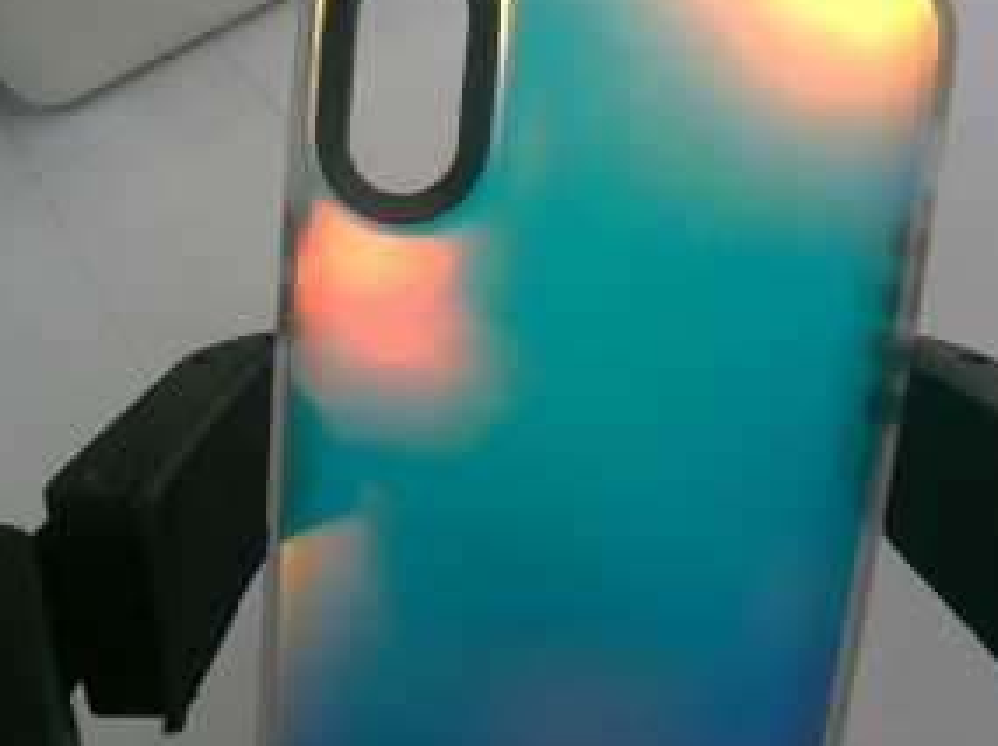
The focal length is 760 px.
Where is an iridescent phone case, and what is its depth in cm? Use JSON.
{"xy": [593, 334], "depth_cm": 7.6}
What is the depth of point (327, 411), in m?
0.077
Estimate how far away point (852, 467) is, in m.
0.078
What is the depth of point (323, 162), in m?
0.076
